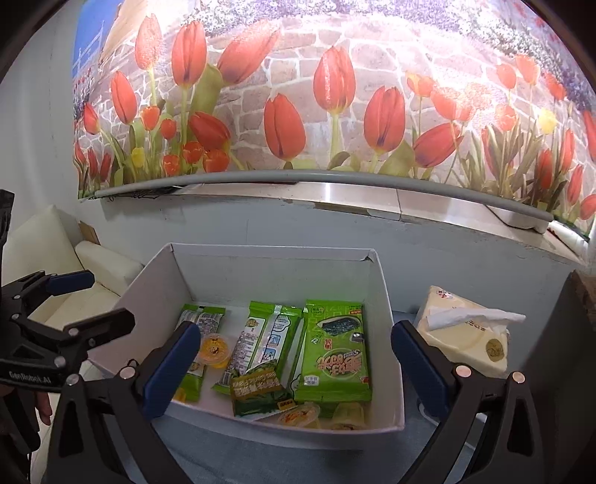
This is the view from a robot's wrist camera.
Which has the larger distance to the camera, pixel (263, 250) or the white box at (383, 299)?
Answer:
pixel (263, 250)
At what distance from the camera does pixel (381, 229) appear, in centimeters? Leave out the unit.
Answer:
34.7
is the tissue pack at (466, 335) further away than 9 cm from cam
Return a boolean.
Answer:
True
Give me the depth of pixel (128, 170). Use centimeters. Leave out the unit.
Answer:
39.3
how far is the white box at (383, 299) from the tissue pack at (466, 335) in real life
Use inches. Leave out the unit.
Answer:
4.5
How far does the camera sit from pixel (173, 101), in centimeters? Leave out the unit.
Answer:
29.0
